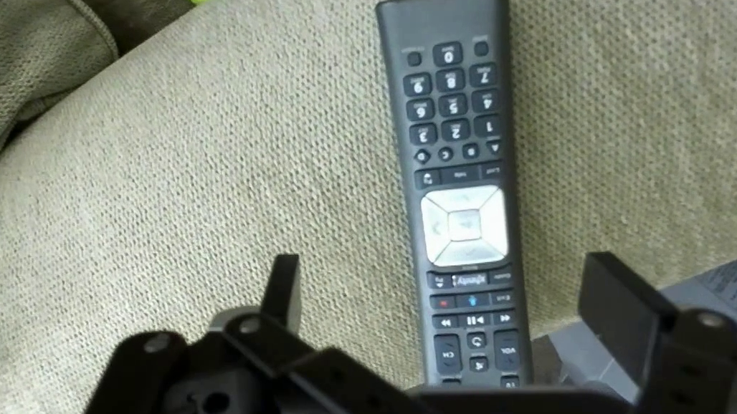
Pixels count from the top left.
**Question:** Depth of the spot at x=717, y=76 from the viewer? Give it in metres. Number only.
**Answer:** 0.217

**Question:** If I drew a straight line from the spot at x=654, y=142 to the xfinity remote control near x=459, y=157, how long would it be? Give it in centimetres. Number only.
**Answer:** 8.5

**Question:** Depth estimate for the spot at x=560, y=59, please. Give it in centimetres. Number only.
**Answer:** 22.0

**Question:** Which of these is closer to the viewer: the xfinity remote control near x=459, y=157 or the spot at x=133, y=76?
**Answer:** xfinity remote control near x=459, y=157

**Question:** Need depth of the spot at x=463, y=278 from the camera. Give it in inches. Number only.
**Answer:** 8.6

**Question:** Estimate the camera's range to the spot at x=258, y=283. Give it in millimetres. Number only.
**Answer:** 256

